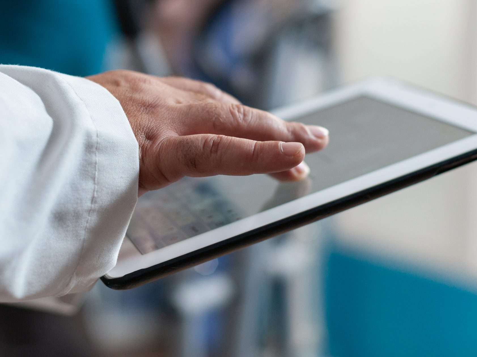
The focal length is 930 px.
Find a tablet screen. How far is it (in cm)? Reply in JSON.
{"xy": [331, 167], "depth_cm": 47.9}
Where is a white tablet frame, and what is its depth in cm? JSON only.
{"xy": [387, 173], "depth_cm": 45.7}
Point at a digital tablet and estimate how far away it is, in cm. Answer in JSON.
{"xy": [337, 180], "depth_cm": 46.3}
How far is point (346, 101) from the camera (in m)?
0.556
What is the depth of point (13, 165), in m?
0.381
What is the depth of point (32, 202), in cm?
38.0
